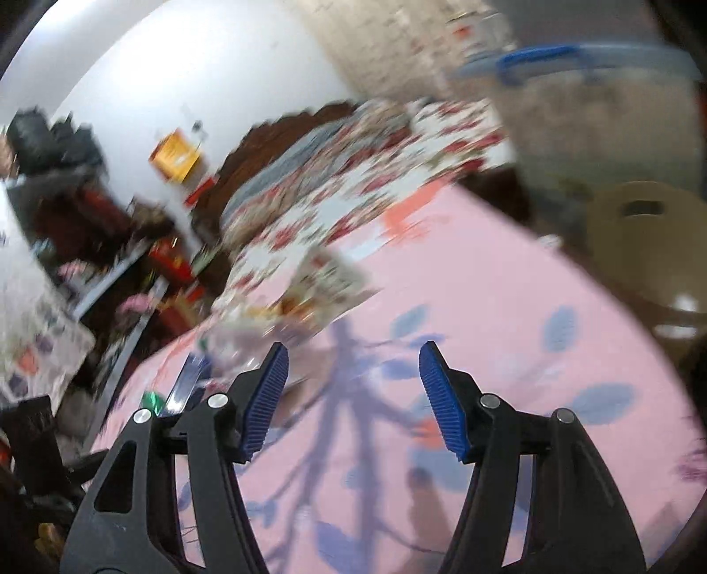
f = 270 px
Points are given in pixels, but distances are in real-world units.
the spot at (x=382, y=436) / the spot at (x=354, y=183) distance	105cm.
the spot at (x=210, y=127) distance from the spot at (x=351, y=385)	249cm.
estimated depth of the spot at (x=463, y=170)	59cm.
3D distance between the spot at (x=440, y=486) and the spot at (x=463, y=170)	66cm.
